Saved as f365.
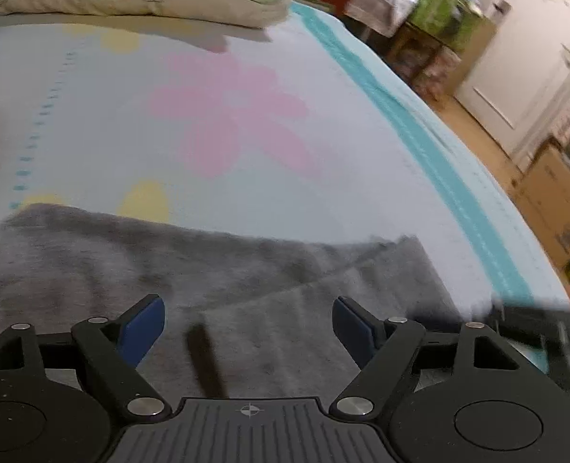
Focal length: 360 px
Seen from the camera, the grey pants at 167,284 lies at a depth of 22.5 cm.
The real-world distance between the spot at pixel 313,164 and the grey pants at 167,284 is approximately 23.0 cm.
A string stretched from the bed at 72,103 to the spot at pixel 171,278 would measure 22.8 cm.
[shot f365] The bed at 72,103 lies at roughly 30.0 cm from the camera.
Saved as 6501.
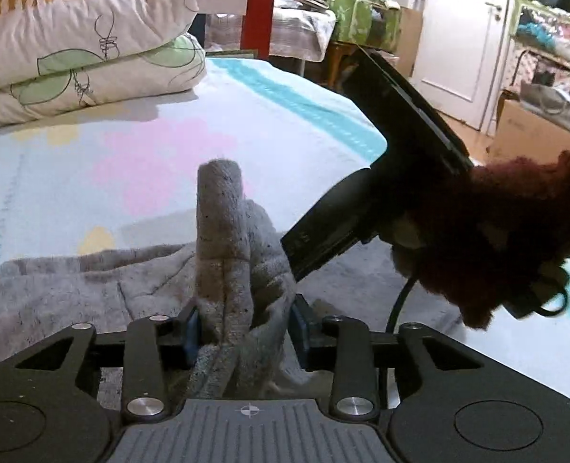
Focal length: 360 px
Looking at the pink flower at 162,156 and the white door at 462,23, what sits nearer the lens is the pink flower.
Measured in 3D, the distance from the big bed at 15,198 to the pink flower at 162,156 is 21.0 cm.
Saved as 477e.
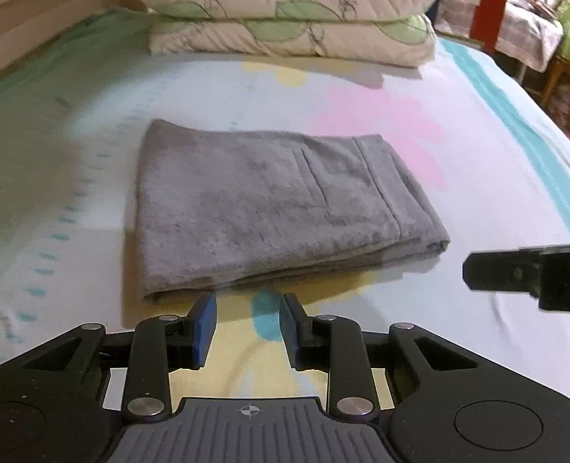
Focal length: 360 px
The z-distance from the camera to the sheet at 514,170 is 49.2 cm.
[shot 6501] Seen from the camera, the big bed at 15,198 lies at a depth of 33.0 cm.
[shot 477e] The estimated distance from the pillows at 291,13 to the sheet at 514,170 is 49.7 cm.
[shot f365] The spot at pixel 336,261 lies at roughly 31.2 cm from the camera.
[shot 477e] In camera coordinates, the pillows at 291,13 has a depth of 59.8 cm.
